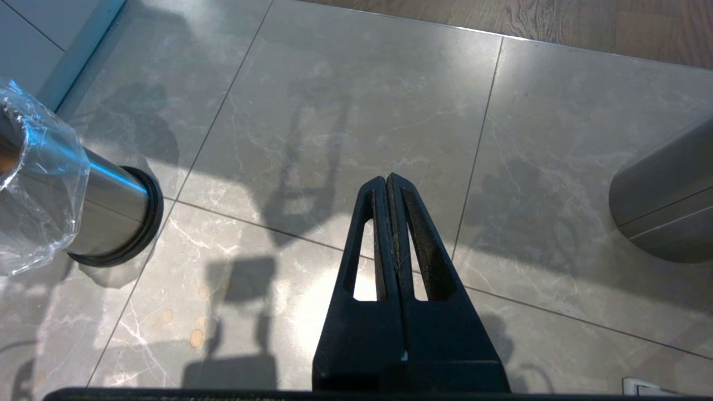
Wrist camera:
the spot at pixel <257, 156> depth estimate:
78.4 cm
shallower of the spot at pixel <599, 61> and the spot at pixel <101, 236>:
The spot at pixel <101, 236>
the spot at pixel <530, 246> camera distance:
67.1 cm
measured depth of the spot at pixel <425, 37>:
84.6 cm
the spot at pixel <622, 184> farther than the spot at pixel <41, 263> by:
14.7 cm
